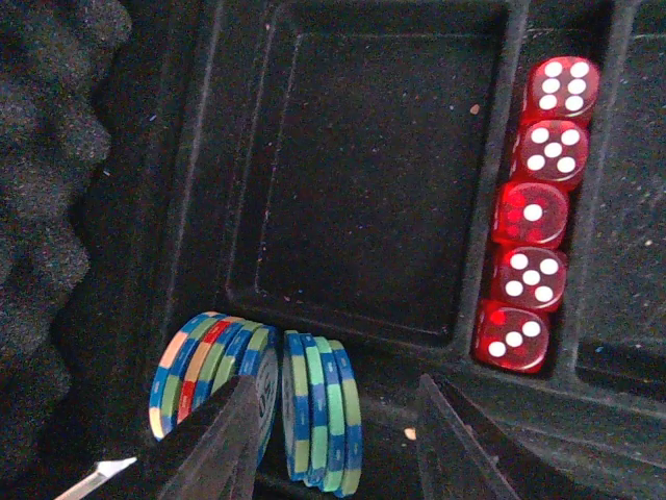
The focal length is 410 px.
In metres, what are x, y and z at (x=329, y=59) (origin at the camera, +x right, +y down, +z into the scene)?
(0.000, -0.058, 0.122)

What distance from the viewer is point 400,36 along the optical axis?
117 millimetres

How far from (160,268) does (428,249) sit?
0.230 feet

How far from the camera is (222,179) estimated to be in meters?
0.111

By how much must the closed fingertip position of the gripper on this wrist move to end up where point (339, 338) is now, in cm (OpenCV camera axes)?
(0.1, -1.2, 1.1)

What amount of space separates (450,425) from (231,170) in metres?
0.084

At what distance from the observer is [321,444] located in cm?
8.8

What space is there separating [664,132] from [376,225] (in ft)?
0.241

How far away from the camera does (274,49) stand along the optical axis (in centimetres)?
11.8

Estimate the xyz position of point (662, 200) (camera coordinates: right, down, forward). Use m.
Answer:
(0.080, -0.012, 0.097)

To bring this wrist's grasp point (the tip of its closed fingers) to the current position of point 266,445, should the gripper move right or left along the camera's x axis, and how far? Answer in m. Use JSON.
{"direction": "left", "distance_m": 0.018}

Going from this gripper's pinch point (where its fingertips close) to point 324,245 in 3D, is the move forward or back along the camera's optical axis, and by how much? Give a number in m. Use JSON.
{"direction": "forward", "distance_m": 0.026}

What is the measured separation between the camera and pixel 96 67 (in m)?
0.098

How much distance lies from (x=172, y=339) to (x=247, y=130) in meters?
0.060

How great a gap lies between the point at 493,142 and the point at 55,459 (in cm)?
13.5

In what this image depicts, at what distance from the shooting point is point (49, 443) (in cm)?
10.2

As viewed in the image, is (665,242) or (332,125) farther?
(332,125)

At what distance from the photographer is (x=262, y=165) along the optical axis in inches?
4.76

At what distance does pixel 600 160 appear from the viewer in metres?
0.090

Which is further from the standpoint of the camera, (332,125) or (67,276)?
(332,125)

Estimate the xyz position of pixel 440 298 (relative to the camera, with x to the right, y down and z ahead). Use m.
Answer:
(0.030, 0.013, 0.110)

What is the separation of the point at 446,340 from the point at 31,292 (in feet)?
0.325

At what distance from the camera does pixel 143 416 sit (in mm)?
105

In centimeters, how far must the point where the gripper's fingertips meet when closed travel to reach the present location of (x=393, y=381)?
2.2
